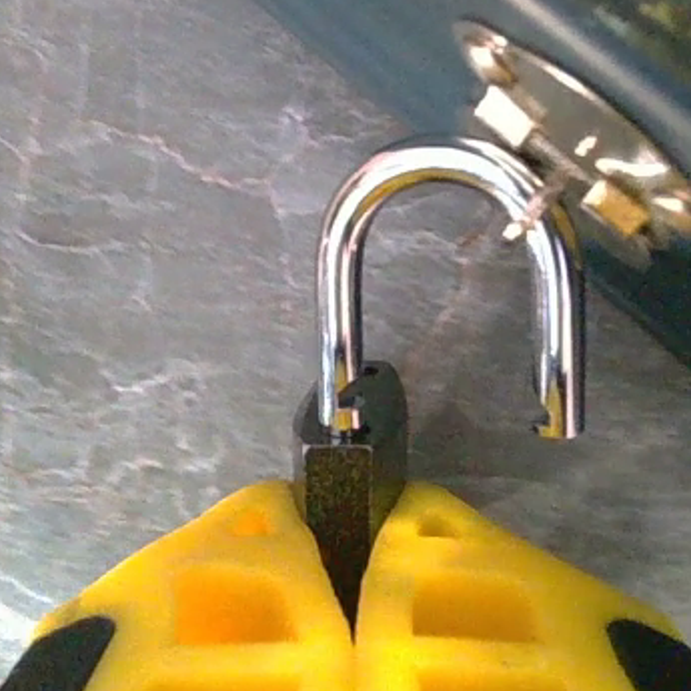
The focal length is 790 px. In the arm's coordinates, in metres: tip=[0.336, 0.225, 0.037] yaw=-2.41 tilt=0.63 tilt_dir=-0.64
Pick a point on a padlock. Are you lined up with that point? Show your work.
Padlock: pixel (355, 435)
Going straight down, the gripper lands at: (380, 504)
Gap right in the picture ≈ 0.001 m
Gap up in the picture ≈ 0.013 m
Picture right, in the arm's axes = (cos(yaw), sin(yaw)) = (cos(-2.41), sin(-2.41)) = (-0.744, -0.668)
Picture up, in the arm's axes = (-sin(yaw), cos(yaw)) = (0.668, -0.744)
Move = gap right × picture right + gap up × picture up = 0.001 × (-0.744, -0.668) + 0.013 × (0.668, -0.744) = (0.008, -0.010) m
New position = tip + move = (0.336, 0.225) + (0.008, -0.010) = (0.344, 0.215) m
Length of the move = √(0.008² + (-0.010)²) = 0.013 m
Lined up (within 0.02 m)? 0.013 < 0.02, so yes
